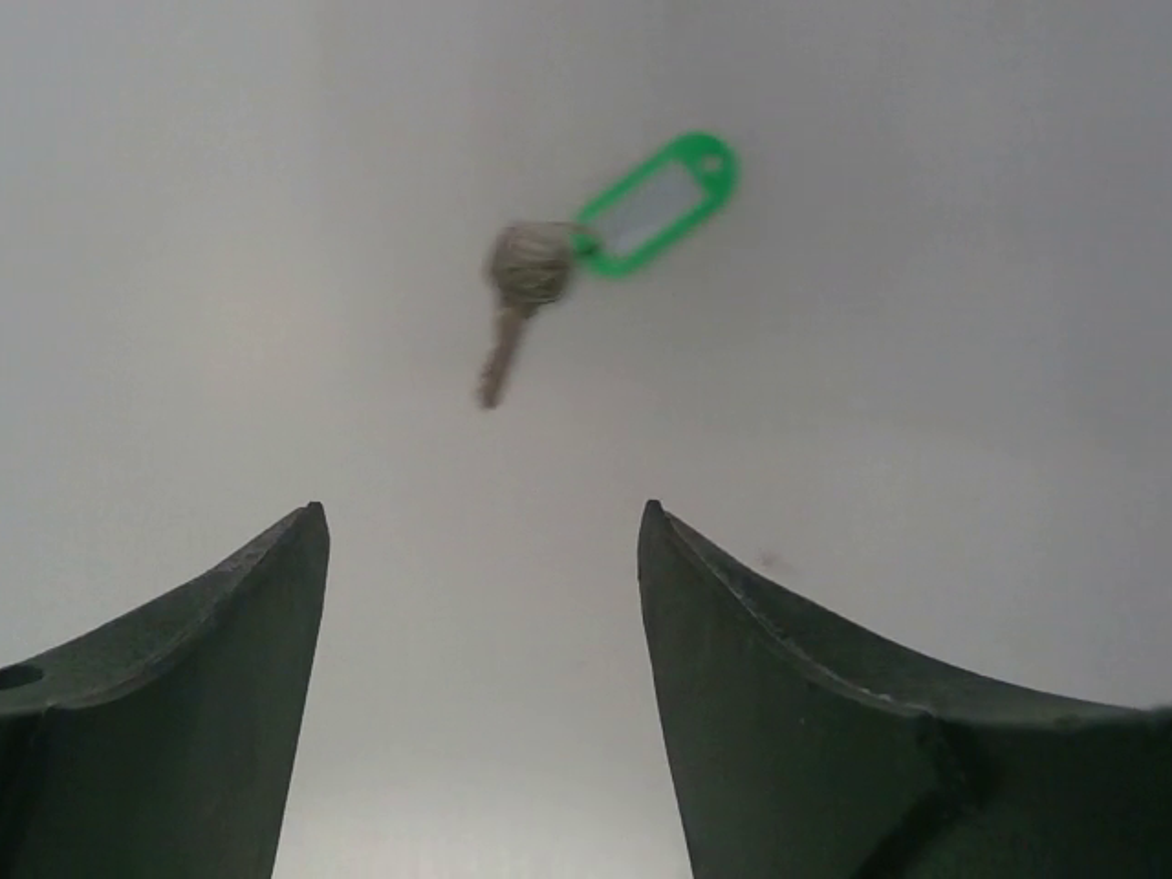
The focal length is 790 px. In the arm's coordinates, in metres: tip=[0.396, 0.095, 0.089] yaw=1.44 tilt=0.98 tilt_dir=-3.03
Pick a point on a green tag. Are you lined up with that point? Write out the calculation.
Green tag: at (667, 196)
Going straight down, the gripper lands at: (571, 511)
Gap right in the image ≈ 0.027 m
Gap up in the image ≈ 0.086 m
Image right, in the arm's axes = (cos(yaw), sin(yaw)) = (cos(1.44), sin(1.44)) = (0.130, 0.991)
Image up, in the arm's axes = (-sin(yaw), cos(yaw)) = (-0.991, 0.130)
Move = gap right × image right + gap up × image up = 0.027 × (0.130, 0.991) + 0.086 × (-0.991, 0.130) = (-0.082, 0.038) m
Target = tip + move = (0.396, 0.095) + (-0.082, 0.038) = (0.314, 0.133) m
Length of the move = √((-0.082)² + 0.038²) = 0.090 m
Lined up (within 0.02 m)? 0.090 ≥ 0.02, so no
